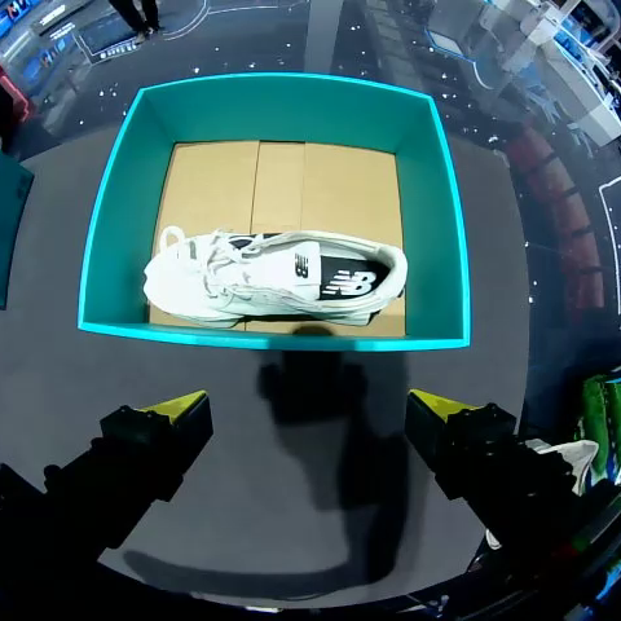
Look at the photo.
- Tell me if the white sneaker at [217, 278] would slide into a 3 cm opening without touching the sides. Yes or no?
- No
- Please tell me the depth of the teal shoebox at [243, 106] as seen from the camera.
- Roughly 28.7 cm from the viewpoint.
